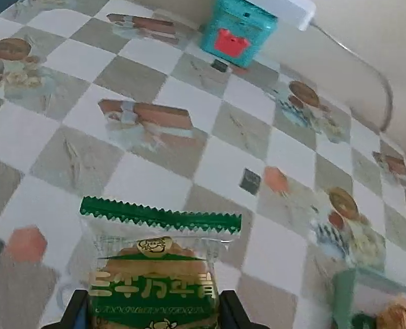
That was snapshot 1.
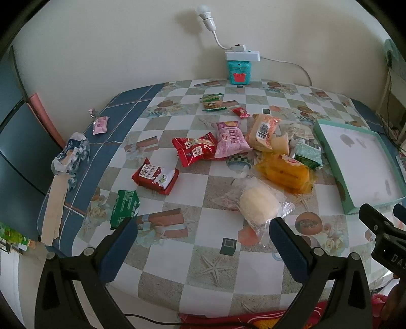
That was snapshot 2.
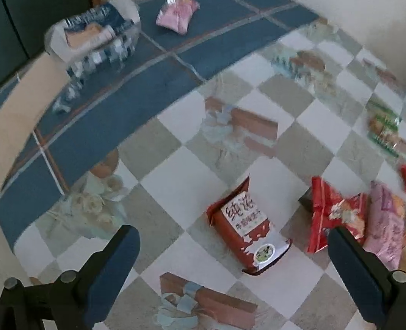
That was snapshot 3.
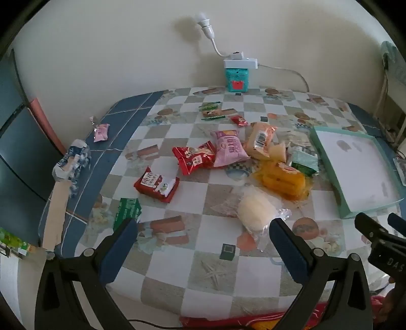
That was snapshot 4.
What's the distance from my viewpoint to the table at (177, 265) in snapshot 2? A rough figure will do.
Roughly 192 mm.

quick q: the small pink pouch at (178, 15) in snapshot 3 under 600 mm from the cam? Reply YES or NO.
YES

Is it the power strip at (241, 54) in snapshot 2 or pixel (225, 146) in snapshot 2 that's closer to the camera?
Pixel (225, 146) in snapshot 2, I think.

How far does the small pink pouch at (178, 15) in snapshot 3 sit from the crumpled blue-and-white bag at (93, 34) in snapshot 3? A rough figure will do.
I get 136 mm.

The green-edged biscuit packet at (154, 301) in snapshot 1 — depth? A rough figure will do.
Roughly 99 mm from the viewpoint.

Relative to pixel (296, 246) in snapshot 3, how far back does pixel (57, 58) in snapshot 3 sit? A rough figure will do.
Around 68 mm, I think.

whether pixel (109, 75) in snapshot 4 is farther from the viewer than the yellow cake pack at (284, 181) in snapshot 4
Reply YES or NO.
YES

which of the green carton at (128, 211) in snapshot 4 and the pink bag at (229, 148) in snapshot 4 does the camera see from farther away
Looks like the pink bag.

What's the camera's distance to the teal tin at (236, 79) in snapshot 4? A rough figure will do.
Approximately 452 mm.

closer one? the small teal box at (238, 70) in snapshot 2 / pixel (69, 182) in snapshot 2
Pixel (69, 182) in snapshot 2 is closest.

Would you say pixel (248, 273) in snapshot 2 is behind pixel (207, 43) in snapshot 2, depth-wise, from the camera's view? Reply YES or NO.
NO

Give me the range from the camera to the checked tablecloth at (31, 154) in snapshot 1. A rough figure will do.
239 mm, roughly.

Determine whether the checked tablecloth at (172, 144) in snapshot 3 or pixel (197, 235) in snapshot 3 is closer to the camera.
It's pixel (197, 235) in snapshot 3.

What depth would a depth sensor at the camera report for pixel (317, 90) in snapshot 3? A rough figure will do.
294 mm.

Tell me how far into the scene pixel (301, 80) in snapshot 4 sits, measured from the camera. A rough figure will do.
Around 445 mm.

